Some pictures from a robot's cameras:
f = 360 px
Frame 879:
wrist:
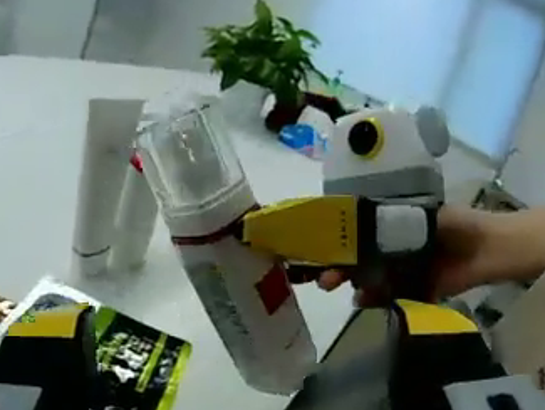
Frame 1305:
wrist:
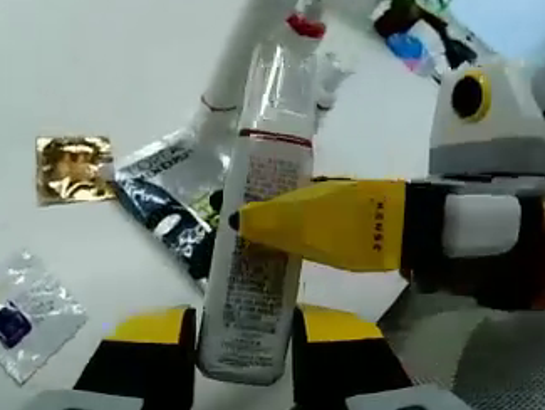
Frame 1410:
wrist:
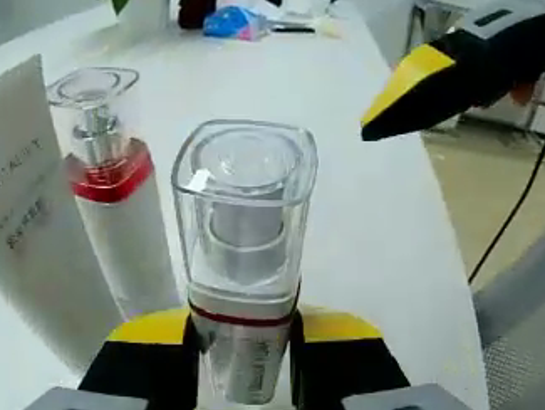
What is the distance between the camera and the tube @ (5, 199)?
3.2 inches
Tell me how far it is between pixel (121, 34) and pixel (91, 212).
34.0 inches
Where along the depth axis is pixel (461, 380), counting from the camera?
7.8 inches
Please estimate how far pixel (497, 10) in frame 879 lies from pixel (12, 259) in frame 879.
99.9 inches
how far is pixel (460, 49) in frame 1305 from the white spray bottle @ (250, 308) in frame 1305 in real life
59.7 inches
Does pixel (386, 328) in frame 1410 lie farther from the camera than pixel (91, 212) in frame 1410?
Yes
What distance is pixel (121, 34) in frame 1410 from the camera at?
31.6 inches
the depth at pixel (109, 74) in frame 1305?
12.3 inches
